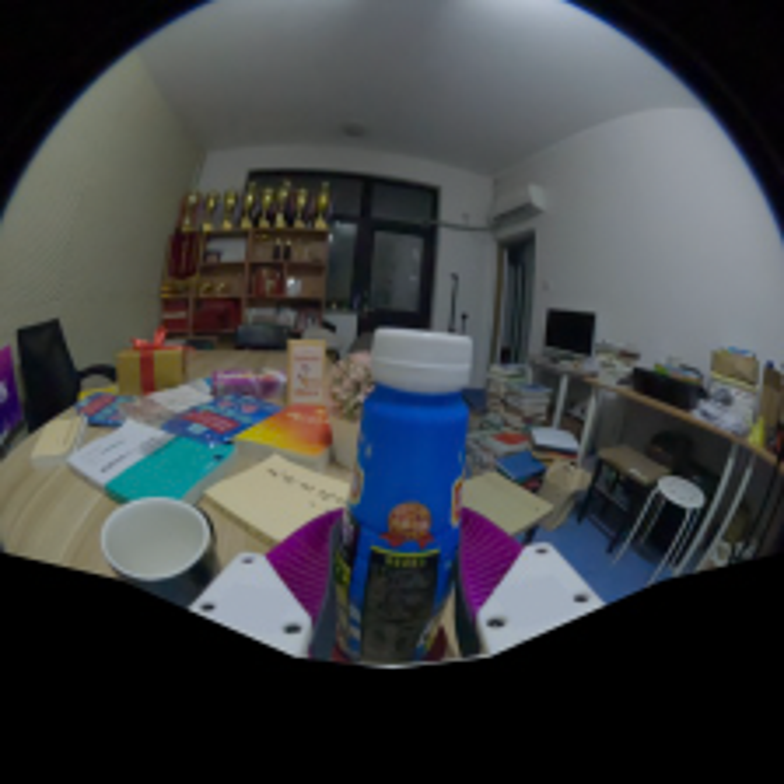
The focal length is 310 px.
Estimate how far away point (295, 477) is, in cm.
35.8
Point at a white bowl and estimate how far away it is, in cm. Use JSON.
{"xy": [155, 540], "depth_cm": 12.9}
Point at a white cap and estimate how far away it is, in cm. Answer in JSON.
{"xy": [421, 358], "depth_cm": 9.4}
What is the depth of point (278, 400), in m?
0.72
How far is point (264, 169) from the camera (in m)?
2.61
